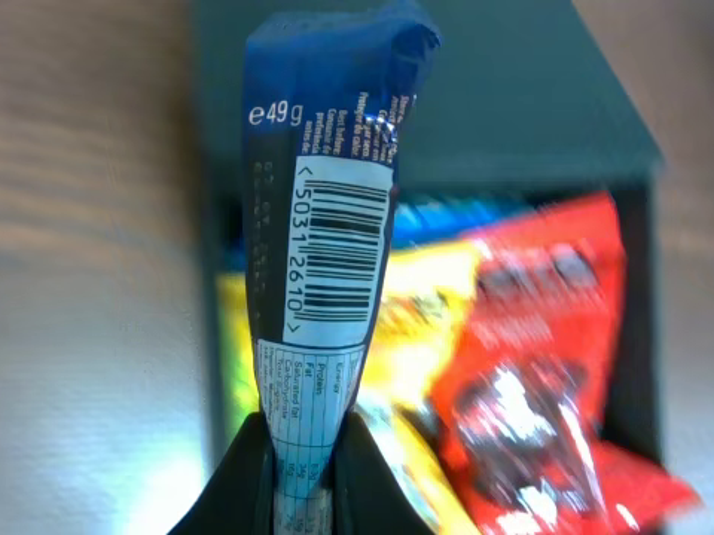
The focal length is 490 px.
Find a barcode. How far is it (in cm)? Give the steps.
Pixel: (341, 186)
Opposite edges: (324, 345), (345, 159)
Apparent size = √((345 − 324)² + (345 − 159)²) = 187 px
True size ≈ 3.0 cm
Distance from the camera = focal length × true size ÷ apparent size = 490 × 3.0 ÷ 187 = 7.9 cm
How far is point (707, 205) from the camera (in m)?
0.33
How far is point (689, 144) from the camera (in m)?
0.32
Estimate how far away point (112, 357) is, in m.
0.23
